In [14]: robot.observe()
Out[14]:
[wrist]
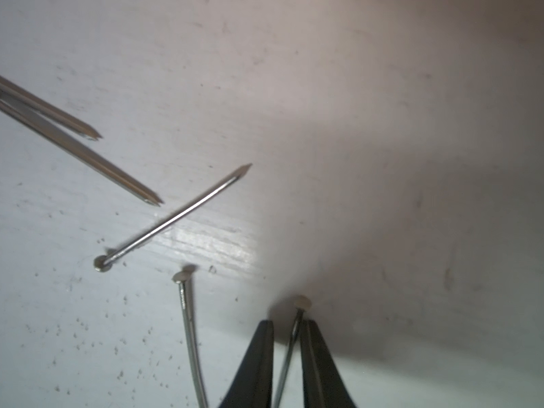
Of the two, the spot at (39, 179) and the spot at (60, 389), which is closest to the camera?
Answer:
Pretty sure it's the spot at (39, 179).
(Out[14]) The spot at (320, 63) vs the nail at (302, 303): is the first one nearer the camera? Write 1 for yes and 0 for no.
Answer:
1
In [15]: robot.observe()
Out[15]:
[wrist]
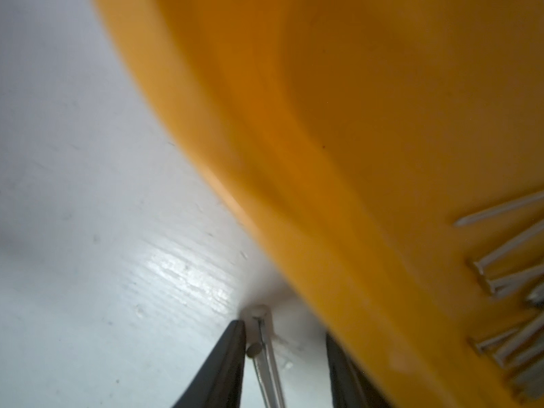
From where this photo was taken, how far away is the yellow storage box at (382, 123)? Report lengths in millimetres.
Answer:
Somewhere near 72 millimeters.
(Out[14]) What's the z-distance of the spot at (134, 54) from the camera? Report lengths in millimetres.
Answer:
The spot at (134, 54) sits about 77 millimeters away.
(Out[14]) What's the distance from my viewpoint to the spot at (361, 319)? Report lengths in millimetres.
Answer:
Close to 87 millimeters.
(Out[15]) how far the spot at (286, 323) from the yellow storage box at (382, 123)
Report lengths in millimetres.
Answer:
It's about 77 millimeters.
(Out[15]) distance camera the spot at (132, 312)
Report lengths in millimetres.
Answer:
The spot at (132, 312) sits about 94 millimeters away.
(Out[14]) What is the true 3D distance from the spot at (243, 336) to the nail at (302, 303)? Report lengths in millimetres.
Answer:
approx 30 millimeters
